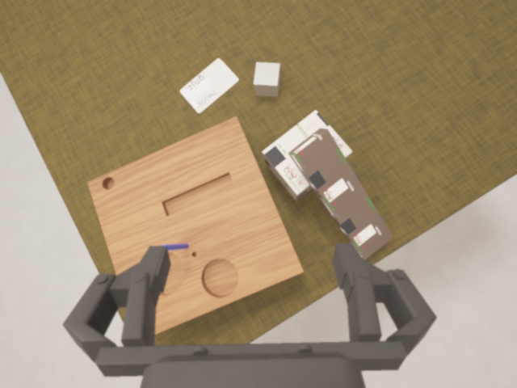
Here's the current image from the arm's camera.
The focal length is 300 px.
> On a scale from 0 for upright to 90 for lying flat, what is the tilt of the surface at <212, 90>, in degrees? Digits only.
90
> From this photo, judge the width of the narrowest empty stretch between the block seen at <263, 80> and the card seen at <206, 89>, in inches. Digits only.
1.3
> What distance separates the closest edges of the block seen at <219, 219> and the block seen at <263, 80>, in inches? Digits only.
2.7
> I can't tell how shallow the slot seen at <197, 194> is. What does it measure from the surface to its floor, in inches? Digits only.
0.4
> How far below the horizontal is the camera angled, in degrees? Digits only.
80
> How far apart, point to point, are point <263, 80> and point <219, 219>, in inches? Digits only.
8.6
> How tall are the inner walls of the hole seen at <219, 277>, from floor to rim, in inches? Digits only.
0.5
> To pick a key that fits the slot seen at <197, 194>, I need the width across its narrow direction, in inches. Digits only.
0.8
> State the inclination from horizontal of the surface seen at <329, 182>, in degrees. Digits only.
30
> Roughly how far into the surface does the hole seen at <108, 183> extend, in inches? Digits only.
0.5
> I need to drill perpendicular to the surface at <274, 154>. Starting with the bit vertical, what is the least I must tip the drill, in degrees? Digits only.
0
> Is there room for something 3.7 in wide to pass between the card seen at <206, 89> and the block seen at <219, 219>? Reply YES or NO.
NO
